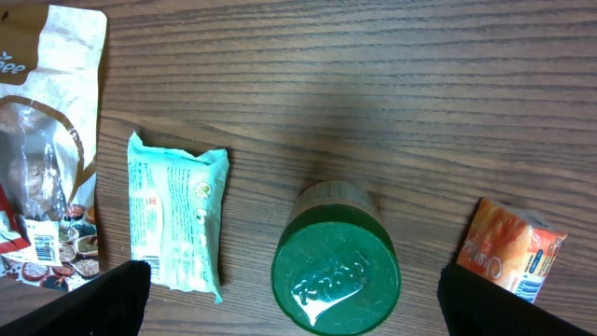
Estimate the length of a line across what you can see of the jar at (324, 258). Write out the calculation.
Actual span ≈ 6.0 cm
Edge pixels: (273, 258), (395, 258)
Span in the image = 395 − 273 = 122 px
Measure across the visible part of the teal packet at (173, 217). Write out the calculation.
Actual span ≈ 7.0 cm
Edge pixels: (129, 216), (221, 220)
Span in the image = √((221 − 129)² + (220 − 216)²) = 92 px
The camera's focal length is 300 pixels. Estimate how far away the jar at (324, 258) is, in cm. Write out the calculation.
Depth = focal length × actual span ÷ span in the image = 300 × 6.0 ÷ 122 = 14.8 cm
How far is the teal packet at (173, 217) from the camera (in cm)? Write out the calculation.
Depth = focal length × actual span ÷ span in the image = 300 × 7.0 ÷ 92 = 22.8 cm
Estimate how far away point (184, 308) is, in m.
0.27
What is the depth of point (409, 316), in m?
0.24
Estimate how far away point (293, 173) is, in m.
0.23
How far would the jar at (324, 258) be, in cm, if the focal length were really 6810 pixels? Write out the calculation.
Depth = focal length × actual span ÷ span in the image = 6810 × 6.0 ÷ 122 = 334.9 cm
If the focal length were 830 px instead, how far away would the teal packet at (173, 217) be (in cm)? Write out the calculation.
Depth = focal length × actual span ÷ span in the image = 830 × 7.0 ÷ 92 = 63.2 cm
